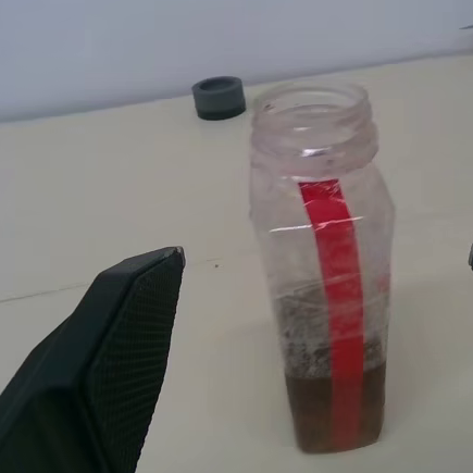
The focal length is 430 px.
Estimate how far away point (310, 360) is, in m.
0.156
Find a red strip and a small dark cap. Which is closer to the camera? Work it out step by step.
Red strip: pixel (323, 199), depth ~ 14.1 cm
Small dark cap: pixel (220, 98), depth ~ 52.1 cm
Compare the depths: 14.1 < 52.1
Answer: red strip
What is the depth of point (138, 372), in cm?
7.3
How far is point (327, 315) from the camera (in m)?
0.145
